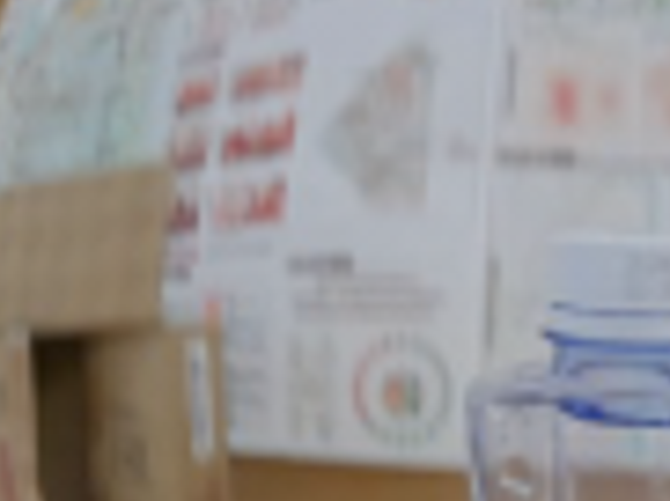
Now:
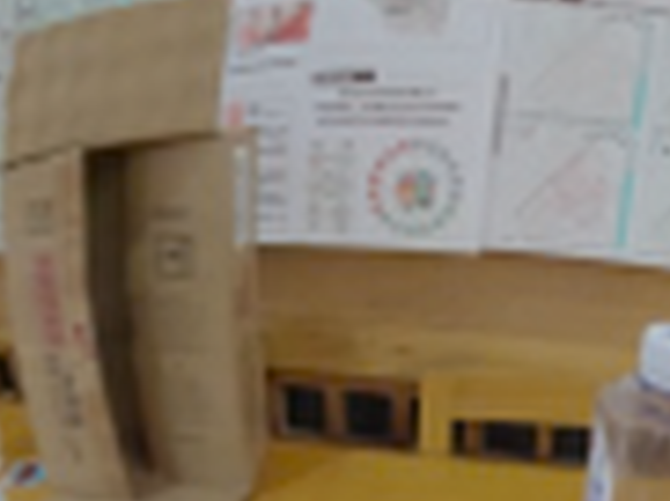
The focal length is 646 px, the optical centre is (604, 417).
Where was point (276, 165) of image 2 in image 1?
[255, 364]
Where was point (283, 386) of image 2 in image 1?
out of view
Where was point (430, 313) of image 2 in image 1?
out of view
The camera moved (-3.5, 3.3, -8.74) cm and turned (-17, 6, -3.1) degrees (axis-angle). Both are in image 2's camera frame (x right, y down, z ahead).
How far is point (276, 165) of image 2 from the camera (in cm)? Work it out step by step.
In image 1: (255, 364)
Lens distortion: too large to triangulate
Depth ≈ 51.1 cm
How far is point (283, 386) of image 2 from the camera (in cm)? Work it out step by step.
In image 1: out of view, so can't triangulate
Depth ≈ 63.6 cm
